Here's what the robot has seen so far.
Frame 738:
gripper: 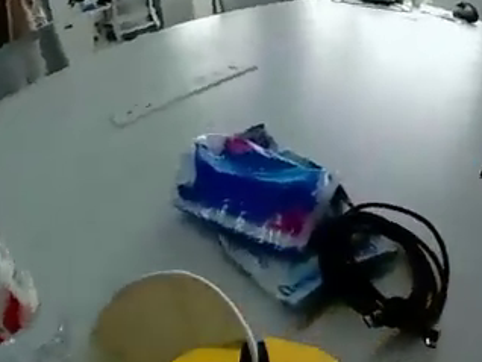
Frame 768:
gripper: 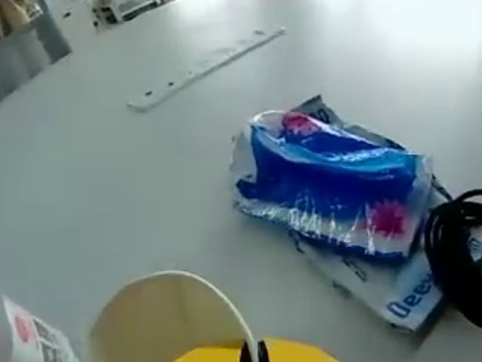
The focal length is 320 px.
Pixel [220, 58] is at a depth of four hundred seventy-five millimetres.
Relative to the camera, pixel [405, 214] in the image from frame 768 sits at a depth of one hundred eighty-six millimetres.
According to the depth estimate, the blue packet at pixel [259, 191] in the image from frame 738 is two hundred sixty-nine millimetres from the camera.
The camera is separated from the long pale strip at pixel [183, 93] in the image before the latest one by five hundred thirty-six millimetres.
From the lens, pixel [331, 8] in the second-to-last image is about one thousand one hundred fifty-six millimetres away.
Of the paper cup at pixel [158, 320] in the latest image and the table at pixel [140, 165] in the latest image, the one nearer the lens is the paper cup.
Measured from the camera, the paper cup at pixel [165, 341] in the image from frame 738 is one hundred six millimetres away.
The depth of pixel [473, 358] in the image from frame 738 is one hundred fifty-eight millimetres.
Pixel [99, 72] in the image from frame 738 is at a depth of seven hundred thirty-two millimetres.
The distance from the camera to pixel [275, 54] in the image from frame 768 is four hundred fifty-three millimetres.
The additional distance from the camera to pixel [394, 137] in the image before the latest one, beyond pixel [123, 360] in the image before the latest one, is two hundred seventy-five millimetres.
